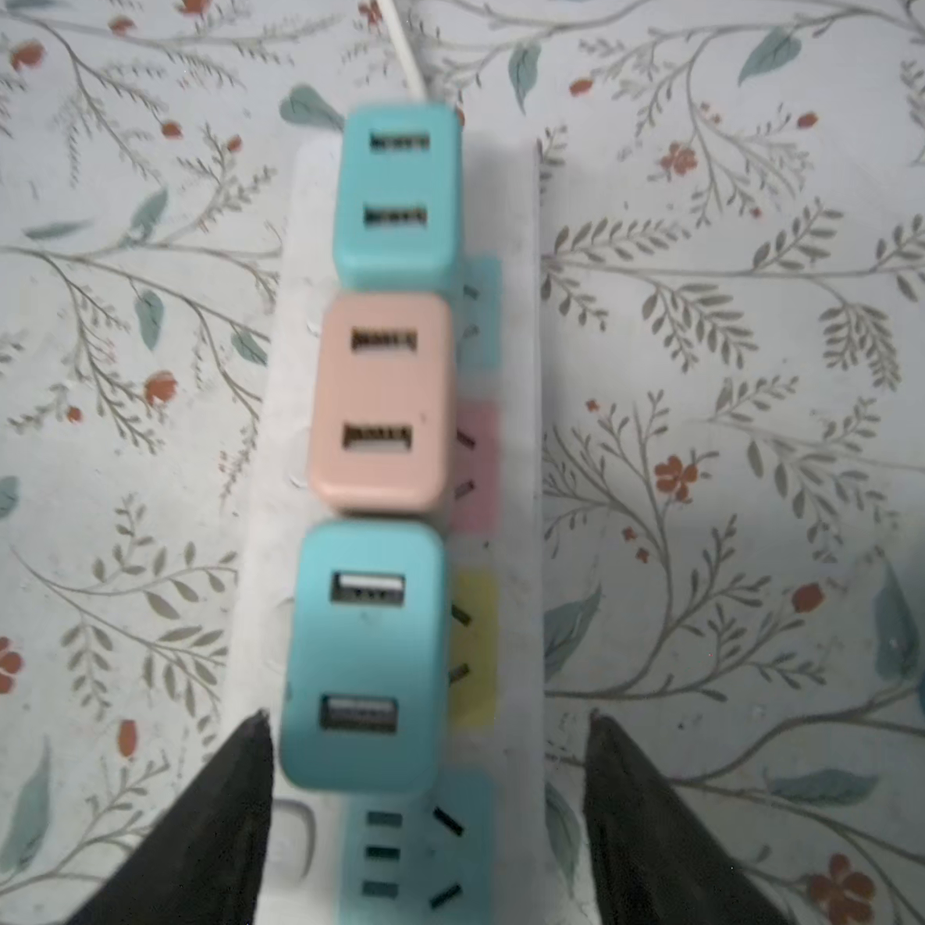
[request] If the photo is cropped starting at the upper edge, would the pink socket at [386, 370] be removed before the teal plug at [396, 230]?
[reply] no
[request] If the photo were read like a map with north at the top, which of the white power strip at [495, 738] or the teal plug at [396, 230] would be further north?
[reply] the teal plug
